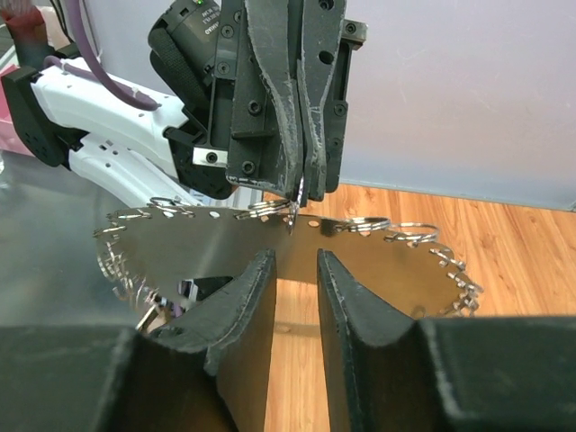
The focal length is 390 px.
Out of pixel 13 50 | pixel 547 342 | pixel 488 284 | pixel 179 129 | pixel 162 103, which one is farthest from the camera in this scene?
pixel 13 50

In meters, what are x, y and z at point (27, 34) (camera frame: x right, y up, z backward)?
(-0.502, 0.350, -0.752)

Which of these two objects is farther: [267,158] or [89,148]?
[89,148]

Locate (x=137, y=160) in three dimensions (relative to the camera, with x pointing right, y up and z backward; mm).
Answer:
(-177, 66, -460)

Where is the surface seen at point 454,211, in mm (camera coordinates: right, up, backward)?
(331, 10, -757)

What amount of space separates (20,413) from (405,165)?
79.9 centimetres

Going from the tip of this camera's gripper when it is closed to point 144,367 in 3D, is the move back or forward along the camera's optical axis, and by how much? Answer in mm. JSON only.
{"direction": "back", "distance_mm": 112}

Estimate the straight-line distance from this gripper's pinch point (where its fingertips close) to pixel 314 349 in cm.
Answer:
44.8

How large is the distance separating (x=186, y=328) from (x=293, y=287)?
1.790ft

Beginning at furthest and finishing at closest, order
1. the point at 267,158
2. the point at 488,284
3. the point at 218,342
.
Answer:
the point at 488,284, the point at 267,158, the point at 218,342

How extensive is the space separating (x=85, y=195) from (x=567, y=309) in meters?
0.857

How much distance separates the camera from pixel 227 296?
3.88 inches

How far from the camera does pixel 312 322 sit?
58.4cm

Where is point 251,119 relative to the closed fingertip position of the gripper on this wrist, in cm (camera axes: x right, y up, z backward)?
(-1.7, 6.6, -4.5)

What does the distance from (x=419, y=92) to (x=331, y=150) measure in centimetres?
51.4

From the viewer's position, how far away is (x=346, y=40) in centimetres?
21.1

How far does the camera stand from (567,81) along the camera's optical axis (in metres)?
0.616

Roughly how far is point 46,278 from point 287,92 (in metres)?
0.562

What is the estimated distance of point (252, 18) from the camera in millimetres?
176

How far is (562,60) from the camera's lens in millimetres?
589

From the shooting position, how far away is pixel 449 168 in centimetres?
78.1

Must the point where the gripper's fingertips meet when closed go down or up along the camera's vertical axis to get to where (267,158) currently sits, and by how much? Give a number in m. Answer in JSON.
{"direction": "up", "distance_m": 0.045}

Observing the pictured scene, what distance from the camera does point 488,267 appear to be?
2.248 feet

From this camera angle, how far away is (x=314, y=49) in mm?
175

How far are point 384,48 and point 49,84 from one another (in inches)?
18.02

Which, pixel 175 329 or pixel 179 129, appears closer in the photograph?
pixel 175 329

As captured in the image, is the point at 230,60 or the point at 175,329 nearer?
the point at 175,329
